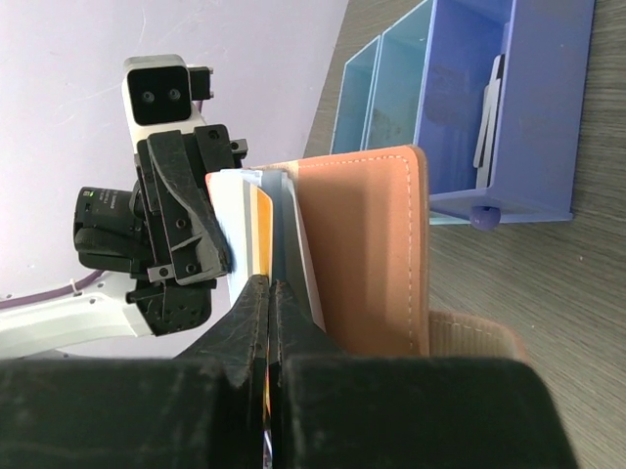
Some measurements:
**So how far away from us is the point at [438, 191] in this picture (centimetres)?**
32.3 centimetres, roughly.

**Which is further into the scene, the card holder at [371, 244] or the dark card at [487, 107]?**
The dark card, by depth.

**Say whether the point at [614, 228] sits closer to the lens than the point at [417, 317] does.**
No

**Compare the depth of the point at [577, 213] and the point at [342, 143]. Which is farther?**
the point at [342, 143]

**Between the dark card at [487, 107] and the point at [438, 191], how far is it (centimetres)?**
The distance is about 7.5 centimetres.

